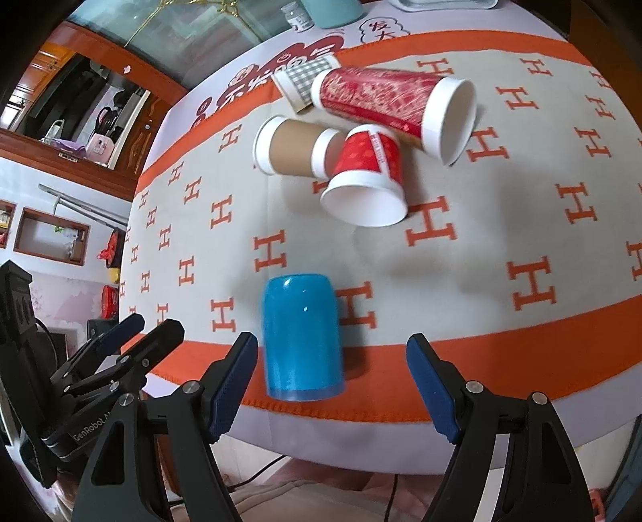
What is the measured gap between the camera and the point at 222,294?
309 mm

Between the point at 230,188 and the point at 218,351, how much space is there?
0.777 ft

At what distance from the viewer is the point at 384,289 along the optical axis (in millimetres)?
226

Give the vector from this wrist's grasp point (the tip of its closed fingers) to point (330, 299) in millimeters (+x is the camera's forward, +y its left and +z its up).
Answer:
(82, 2, 16)

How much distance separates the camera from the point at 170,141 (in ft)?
1.642

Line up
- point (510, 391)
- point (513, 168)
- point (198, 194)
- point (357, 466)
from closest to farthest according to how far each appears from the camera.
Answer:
point (510, 391), point (513, 168), point (357, 466), point (198, 194)

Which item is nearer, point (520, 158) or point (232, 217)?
point (520, 158)

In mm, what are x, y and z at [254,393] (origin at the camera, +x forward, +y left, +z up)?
(267, 94, -144)

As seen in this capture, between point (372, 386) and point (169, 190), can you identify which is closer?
point (372, 386)

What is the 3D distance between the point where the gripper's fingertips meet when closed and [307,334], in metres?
0.069

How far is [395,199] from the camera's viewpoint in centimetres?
19.0

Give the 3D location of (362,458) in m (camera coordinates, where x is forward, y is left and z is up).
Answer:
(0.206, -0.032, -0.192)

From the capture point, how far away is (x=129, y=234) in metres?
0.512

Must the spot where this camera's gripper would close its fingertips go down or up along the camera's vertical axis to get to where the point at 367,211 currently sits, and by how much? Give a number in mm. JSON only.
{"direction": "up", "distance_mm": 96}

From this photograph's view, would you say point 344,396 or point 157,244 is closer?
point 344,396

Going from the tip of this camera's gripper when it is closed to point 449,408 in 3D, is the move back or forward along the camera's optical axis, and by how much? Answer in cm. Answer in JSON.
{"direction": "back", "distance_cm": 6.2}

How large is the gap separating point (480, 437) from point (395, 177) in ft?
0.606

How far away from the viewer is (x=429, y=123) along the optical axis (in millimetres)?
158

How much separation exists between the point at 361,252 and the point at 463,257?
0.098 m

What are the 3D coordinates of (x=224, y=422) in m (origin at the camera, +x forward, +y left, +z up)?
(0.070, 0.038, -0.052)

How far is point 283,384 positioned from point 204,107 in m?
0.649

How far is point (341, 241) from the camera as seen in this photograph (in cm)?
25.0

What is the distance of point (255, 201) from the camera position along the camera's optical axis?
0.308m

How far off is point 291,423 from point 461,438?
237 mm

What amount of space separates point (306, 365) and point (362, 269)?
0.105 metres

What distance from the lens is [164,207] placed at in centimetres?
42.5

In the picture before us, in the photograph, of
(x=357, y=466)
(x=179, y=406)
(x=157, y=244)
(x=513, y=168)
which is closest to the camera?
(x=179, y=406)
